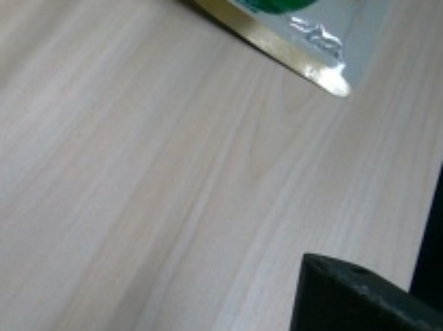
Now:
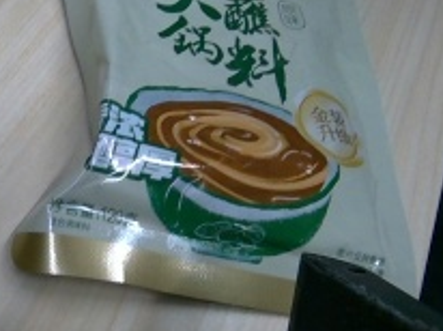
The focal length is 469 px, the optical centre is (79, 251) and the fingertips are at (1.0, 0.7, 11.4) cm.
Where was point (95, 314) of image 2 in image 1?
[119, 320]
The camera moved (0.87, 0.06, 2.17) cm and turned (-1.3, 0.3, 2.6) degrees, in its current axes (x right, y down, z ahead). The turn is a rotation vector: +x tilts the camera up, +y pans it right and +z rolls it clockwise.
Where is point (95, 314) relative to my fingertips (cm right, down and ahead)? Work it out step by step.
In image 1: (119, 320)
Lens distortion: small
With the camera's turn undone = (119, 320) rotated by (1.3, -0.3, -2.6) degrees = (119, 307)
Shift in x = 119 − 95 = 24 px
Pixels from centre = 119 − 79 = 40 px
Depth = (focal length × move right − pixels from centre × move ahead) ÷ shift = (469 × 0.87 − 40 × 2.17) ÷ 24 = (408.03 − 86.8) ÷ 24 = 321.23 ÷ 24 = 13.4 cm
Right of the camera = (x − centre x) × depth ÷ focal length = (95 − 79) × 13.4 ÷ 469 = 0.5 cm
Down from the camera = (y − centre y) × depth ÷ focal length = (314 − 251) × 13.4 ÷ 469 = 1.8 cm
From the fingertips = (right, down, depth) − fingertips = (0.5, 1.8, 13.4) − (1.0, 0.7, 11.4) = (-0.5, 1.1, 2.0) cm
Between the fingers? no
